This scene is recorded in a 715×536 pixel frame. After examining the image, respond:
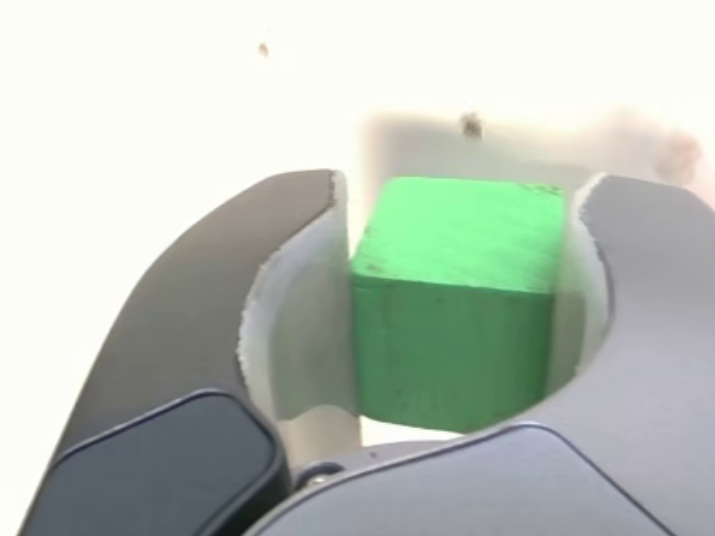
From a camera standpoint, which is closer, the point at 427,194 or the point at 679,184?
the point at 427,194

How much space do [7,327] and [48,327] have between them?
2.2cm

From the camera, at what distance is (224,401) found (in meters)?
0.074

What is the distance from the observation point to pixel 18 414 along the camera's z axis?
301 mm

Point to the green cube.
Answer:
(458,301)

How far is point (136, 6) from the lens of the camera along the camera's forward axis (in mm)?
175

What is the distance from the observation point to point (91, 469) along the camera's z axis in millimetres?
69

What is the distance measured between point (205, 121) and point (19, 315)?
13.0cm

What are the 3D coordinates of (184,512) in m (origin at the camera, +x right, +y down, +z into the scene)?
(-0.016, 0.023, 0.064)

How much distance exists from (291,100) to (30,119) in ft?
0.295

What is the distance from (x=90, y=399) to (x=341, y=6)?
0.118m

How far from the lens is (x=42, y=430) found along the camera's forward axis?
0.303 m

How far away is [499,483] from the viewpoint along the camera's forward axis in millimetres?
59

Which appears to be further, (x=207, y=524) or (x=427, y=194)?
(x=427, y=194)

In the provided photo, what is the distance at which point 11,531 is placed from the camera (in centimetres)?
36.6

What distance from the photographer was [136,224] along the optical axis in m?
0.217

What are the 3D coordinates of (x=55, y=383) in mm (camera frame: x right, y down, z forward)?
(-126, 48, 279)

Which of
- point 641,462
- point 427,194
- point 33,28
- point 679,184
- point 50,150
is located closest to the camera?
point 641,462
